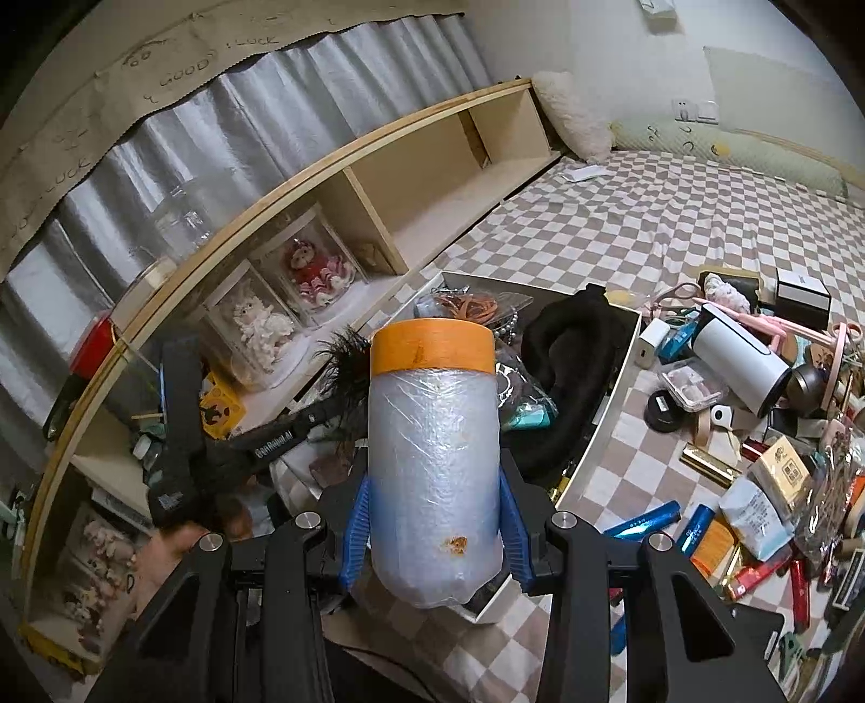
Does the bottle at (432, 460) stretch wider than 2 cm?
Yes
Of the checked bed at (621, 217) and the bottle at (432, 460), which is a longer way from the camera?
The checked bed
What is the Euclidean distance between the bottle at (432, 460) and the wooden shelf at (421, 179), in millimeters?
987 mm
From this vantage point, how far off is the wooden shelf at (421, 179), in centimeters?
87.4 cm
